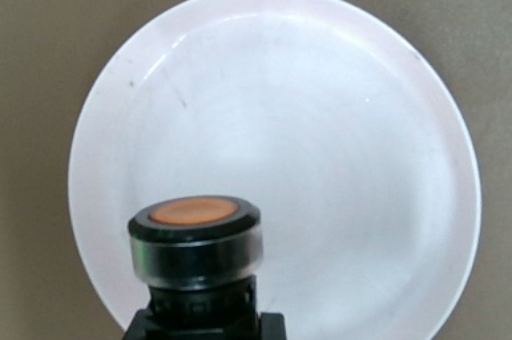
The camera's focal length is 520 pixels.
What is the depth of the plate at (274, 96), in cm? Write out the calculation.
Physical size ≈ 18.4 cm
Edges: (78, 118), (478, 234)
Apparent size = sqrt((478 - 78)^2 + (234 - 118)^2) = 416 px
Distance = focal length * physical size / apparent size = 520 * 18.4 / 416 = 23.0 cm
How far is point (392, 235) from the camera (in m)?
0.220
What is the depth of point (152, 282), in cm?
13.5
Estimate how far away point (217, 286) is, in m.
0.133
